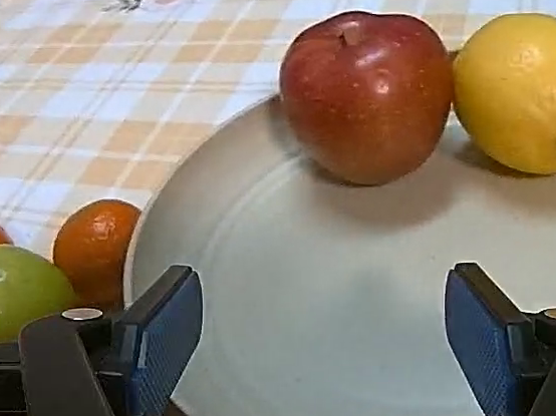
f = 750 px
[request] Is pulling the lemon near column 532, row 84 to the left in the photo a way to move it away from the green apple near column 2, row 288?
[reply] no
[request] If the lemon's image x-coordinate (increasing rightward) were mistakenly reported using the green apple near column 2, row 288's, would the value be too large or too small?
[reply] too small
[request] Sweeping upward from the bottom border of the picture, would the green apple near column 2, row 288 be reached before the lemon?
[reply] yes
